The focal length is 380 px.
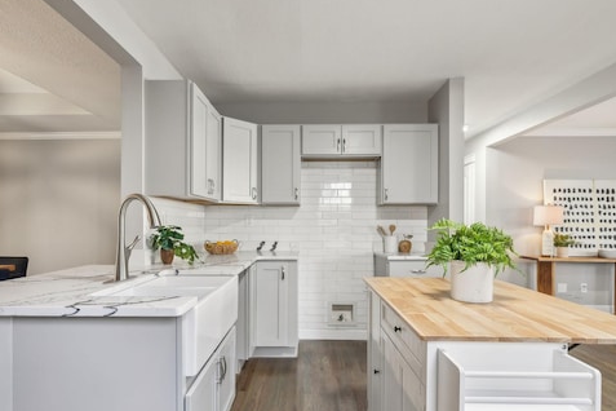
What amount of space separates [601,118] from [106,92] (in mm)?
5934

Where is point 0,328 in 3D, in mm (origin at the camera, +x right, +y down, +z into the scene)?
(-1083, 436, 1278)

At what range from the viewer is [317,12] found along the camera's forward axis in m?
2.51

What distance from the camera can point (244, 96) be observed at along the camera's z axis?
13.4 feet

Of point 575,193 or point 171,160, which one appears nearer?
point 171,160

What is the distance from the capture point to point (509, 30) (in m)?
2.78

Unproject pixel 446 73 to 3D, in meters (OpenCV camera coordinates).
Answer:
(1.25, -1.19, 3.51)

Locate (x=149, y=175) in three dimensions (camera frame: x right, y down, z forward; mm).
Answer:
(-1142, -214, 2690)

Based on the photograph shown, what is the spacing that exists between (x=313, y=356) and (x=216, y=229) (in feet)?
5.74

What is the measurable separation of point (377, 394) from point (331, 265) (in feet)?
7.56

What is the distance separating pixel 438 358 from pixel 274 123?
11.6ft

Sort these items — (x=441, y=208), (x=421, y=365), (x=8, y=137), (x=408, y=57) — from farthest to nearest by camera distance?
(x=8, y=137)
(x=441, y=208)
(x=408, y=57)
(x=421, y=365)

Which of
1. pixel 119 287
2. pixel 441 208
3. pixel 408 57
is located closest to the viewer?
pixel 119 287

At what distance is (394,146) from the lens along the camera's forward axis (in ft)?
12.8

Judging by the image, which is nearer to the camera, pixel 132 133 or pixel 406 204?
pixel 132 133

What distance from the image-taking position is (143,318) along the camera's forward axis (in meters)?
1.31

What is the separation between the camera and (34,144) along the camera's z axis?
17.0ft

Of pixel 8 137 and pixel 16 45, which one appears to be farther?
pixel 8 137

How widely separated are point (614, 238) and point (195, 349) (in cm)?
614

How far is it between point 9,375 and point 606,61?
443 centimetres

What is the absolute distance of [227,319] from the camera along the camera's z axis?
2087 mm

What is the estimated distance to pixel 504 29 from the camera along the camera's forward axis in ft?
9.05

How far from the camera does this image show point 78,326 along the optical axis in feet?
4.26
